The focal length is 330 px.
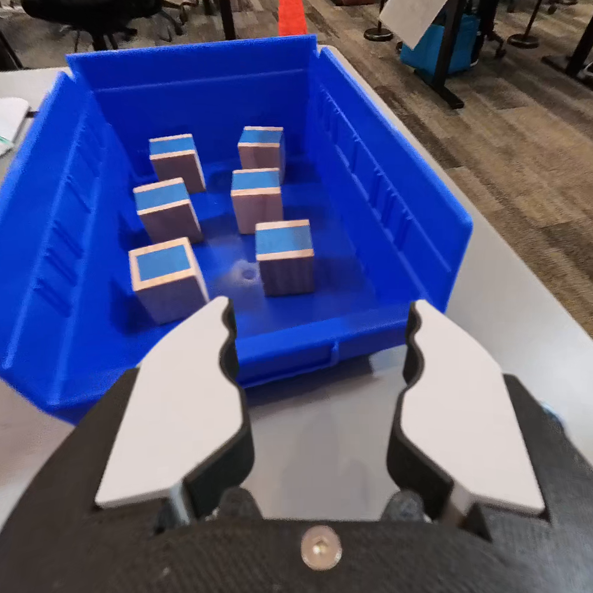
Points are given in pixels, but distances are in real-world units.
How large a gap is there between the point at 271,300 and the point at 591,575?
0.223 metres

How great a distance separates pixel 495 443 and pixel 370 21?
13.356 feet

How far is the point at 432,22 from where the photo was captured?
2151 millimetres

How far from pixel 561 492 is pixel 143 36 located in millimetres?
3869

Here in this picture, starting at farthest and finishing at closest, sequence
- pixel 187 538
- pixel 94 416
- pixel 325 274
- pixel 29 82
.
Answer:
1. pixel 29 82
2. pixel 325 274
3. pixel 94 416
4. pixel 187 538

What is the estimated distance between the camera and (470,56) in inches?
90.50

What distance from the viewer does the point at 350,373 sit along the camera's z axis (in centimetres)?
21.5

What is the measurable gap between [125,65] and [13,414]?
288mm

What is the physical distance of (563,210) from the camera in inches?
54.54

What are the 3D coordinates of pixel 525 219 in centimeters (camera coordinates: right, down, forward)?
(97.7, -32.2, 136.3)

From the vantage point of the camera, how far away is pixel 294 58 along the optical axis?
332 millimetres

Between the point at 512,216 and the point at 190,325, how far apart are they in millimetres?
1624

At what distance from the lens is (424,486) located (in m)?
0.065

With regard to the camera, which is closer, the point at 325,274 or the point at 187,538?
the point at 187,538

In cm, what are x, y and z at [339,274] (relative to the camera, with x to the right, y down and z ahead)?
(3.6, -1.6, 26.8)

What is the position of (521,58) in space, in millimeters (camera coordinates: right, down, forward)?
(1697, -1770, 2489)

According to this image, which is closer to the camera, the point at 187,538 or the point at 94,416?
the point at 187,538

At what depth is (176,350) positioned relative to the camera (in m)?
0.099

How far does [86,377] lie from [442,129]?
2.173m

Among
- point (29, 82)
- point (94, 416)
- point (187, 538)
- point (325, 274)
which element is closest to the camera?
point (187, 538)

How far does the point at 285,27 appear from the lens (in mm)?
2523

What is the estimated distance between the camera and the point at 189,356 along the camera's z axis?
0.317 feet
